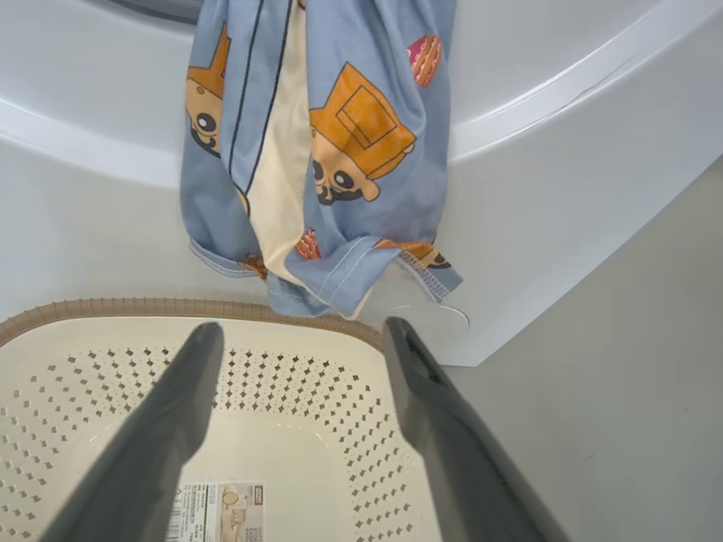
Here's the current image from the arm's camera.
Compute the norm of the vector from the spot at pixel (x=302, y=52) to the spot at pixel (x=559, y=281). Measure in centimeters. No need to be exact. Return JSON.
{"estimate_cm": 26}

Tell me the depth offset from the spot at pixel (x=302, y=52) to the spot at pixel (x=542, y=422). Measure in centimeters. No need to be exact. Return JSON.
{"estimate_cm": 30}

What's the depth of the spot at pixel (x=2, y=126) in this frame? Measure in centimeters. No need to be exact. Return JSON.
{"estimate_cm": 17}

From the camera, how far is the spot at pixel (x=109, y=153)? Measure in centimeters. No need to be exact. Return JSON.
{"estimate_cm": 19}

